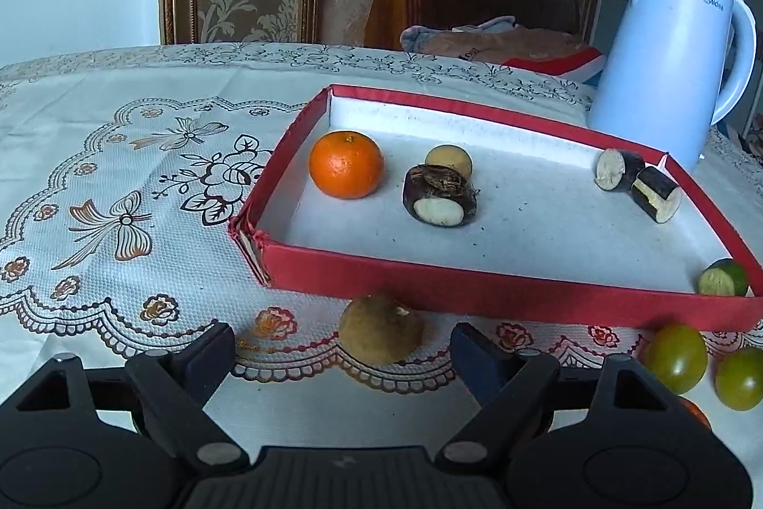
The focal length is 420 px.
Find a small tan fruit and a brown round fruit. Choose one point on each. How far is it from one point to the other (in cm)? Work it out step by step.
Small tan fruit: at (450, 161), depth ≈ 25.4 cm
Brown round fruit: at (380, 330), depth ≈ 14.9 cm
Gap across the image ≈ 9.5 cm
Depth gap = 25.4 - 14.9 = 10.5 cm
Straight-line distance = √(gap across the image² + depth gap²) = √(9.5² + 10.5²) = 14.2 cm
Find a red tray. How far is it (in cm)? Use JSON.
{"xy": [459, 298], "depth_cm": 17.3}
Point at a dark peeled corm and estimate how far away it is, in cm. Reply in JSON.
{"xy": [440, 195], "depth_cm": 21.9}
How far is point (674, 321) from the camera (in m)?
0.17
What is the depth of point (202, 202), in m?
0.24
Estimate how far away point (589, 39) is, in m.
2.85
